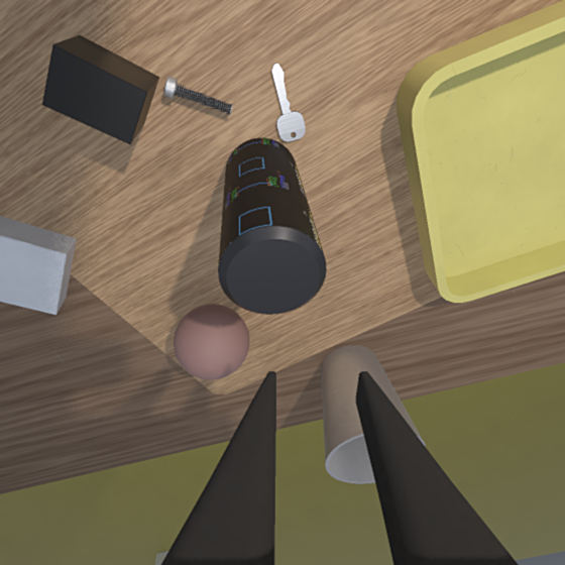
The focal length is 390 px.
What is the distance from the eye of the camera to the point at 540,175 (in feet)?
1.030

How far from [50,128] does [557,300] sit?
47.8cm

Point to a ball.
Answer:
(211, 341)

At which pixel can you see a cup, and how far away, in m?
[345,413], 0.352 m

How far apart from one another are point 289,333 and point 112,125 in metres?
0.248

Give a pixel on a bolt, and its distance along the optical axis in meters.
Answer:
(192, 95), 0.252 meters

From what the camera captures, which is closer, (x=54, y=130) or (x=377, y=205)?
(x=54, y=130)

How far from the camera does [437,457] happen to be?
2.295 metres

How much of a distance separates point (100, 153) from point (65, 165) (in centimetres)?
2.8

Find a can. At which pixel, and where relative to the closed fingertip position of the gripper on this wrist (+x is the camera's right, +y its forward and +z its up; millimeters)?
(267,232), offset (-19, 36, 59)

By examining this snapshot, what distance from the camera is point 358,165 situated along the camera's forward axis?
0.299 meters

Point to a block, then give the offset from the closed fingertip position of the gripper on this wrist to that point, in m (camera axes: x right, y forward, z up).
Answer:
[99, 88], offset (-0.112, 0.074, 0.142)

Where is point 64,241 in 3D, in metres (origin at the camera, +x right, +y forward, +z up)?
(-0.170, 0.306, 0.032)

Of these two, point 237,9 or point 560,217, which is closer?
point 237,9

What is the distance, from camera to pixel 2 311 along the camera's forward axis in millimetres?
356

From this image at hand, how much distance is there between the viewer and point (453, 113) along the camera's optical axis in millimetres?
279

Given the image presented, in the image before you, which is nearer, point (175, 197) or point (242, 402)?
point (175, 197)

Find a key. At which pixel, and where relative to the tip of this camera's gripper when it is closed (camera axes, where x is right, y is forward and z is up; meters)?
(288,116), offset (-0.008, 0.130, 0.150)

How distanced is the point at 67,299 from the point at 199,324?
129 millimetres

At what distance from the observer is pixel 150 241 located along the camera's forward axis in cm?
32.3

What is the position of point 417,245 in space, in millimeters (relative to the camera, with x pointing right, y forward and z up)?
(119, 349, 33)

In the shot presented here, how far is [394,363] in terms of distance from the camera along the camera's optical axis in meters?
0.448

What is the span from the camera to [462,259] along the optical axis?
35.9cm
